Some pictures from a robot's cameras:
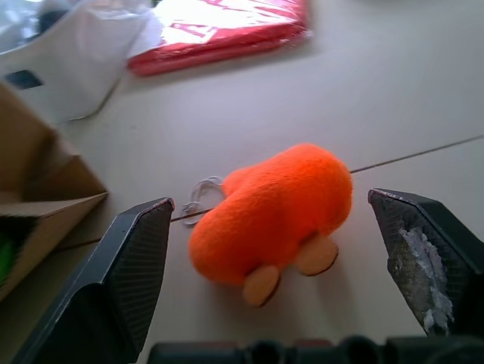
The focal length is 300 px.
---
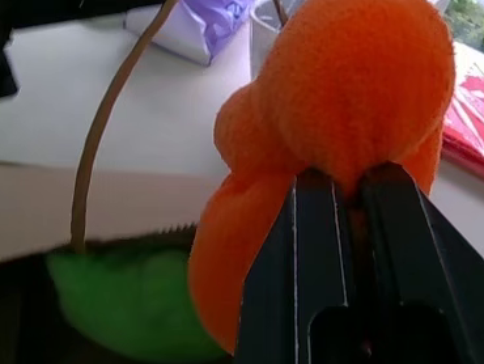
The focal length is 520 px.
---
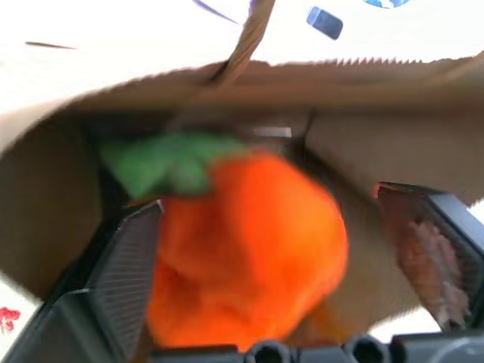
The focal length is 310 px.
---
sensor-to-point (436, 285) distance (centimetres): 7.4
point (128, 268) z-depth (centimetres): 7.7
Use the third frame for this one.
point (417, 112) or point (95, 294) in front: point (95, 294)
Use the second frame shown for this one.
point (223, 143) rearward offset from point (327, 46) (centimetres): 3.2
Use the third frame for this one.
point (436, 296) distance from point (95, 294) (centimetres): 7.8
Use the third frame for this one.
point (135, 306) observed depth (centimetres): 8.0
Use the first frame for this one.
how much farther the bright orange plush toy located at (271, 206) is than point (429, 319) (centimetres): 7.9
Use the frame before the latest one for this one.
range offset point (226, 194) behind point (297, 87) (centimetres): 2.4
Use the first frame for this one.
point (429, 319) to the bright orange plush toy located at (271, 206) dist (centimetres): 8.6
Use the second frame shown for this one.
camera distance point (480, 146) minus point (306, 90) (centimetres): 35.1
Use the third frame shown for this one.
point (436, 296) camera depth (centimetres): 7.4
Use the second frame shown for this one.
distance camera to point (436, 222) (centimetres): 7.3
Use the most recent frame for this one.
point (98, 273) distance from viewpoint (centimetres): 6.4
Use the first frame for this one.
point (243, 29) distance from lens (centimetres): 33.7
